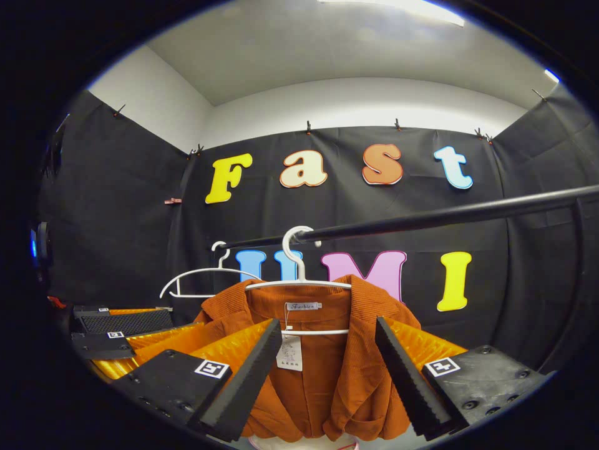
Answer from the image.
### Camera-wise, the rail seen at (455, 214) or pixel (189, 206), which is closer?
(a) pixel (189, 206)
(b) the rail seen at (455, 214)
(b) the rail seen at (455, 214)

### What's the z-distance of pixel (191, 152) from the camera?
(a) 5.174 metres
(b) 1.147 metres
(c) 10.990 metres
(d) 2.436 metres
(b) 1.147 metres

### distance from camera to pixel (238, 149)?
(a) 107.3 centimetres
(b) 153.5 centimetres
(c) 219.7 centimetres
(a) 107.3 centimetres

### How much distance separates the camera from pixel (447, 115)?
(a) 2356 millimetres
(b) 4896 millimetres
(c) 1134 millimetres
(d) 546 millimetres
(c) 1134 millimetres

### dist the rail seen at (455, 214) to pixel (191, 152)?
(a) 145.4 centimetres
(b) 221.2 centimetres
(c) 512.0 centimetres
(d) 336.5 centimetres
(a) 145.4 centimetres

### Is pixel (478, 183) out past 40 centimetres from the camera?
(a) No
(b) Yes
(b) Yes

